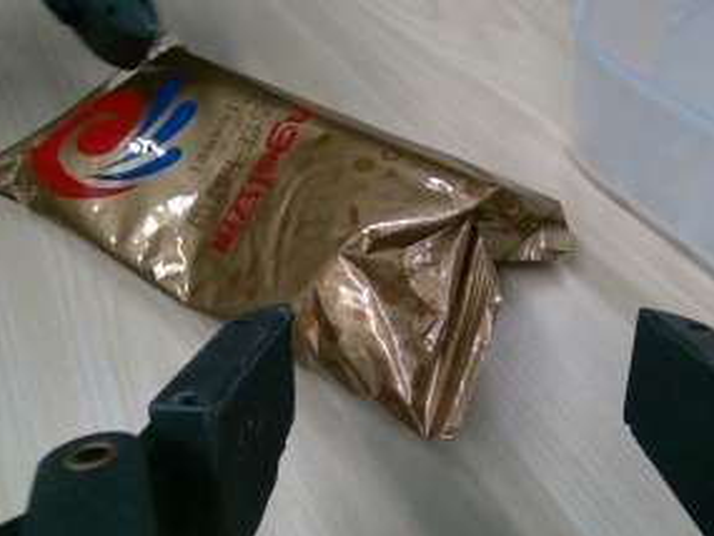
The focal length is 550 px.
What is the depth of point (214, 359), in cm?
7.6
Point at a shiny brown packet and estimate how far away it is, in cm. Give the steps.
Position in the image: (261, 204)
Opposite edges: (213, 313), (325, 111)
Size in pixels = sqrt((325 - 213)^2 + (313 - 111)^2) = 231 px
Real size: about 6.9 cm
Distance = focal length * real size / size in pixels = 550 * 6.9 / 231 = 16.4 cm
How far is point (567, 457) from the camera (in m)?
0.140
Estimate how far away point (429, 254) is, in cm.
14.1
